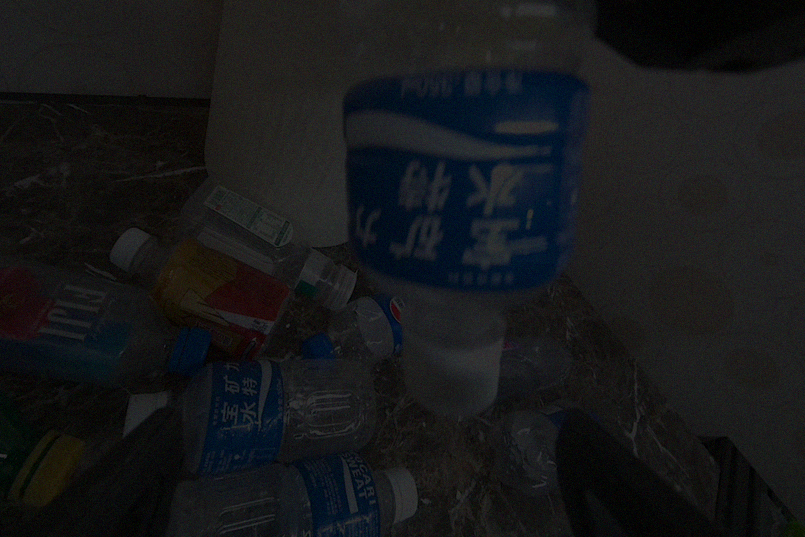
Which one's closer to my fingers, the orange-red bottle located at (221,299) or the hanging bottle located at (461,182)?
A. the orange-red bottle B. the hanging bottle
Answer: B.
